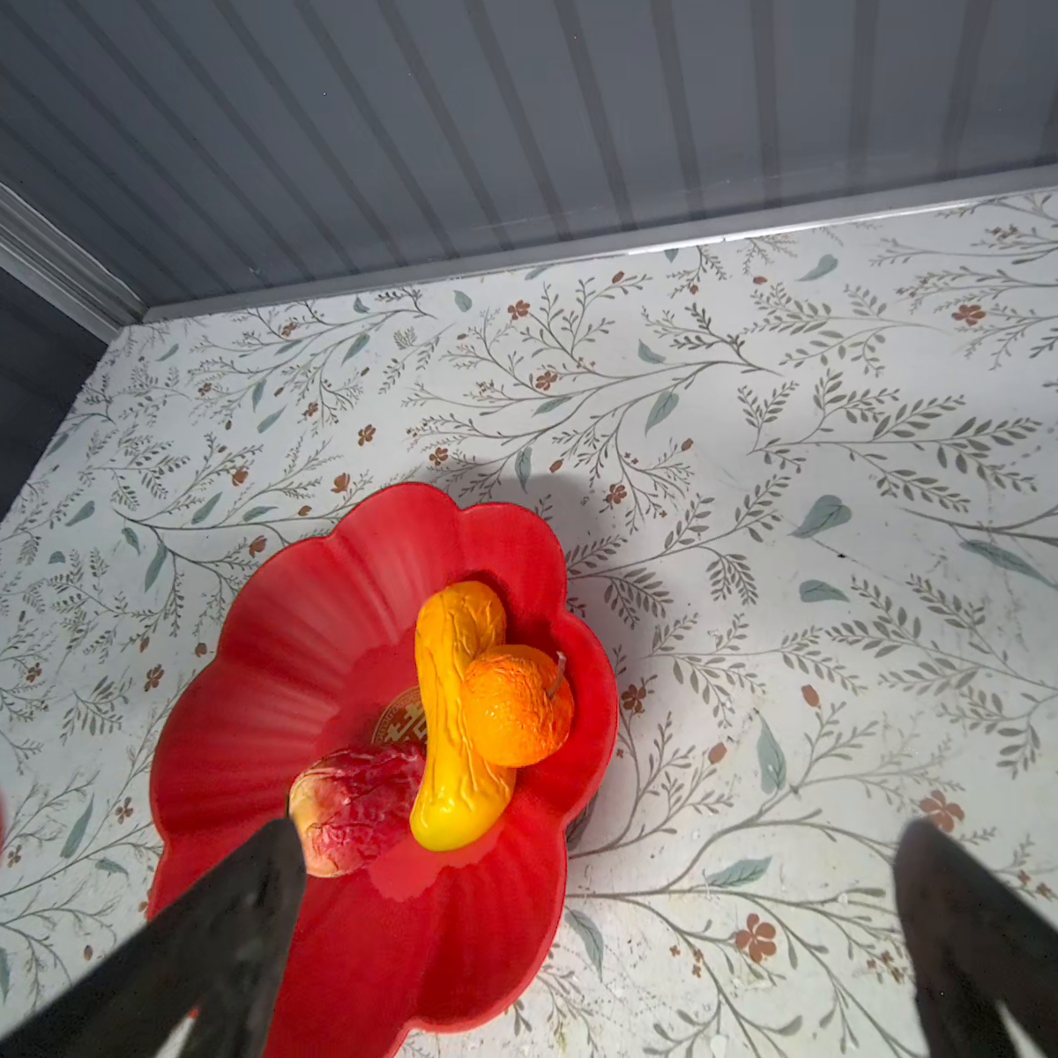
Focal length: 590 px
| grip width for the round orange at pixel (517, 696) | 5 centimetres |
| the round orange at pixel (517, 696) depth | 26 centimetres |
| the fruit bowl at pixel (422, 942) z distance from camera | 27 centimetres |
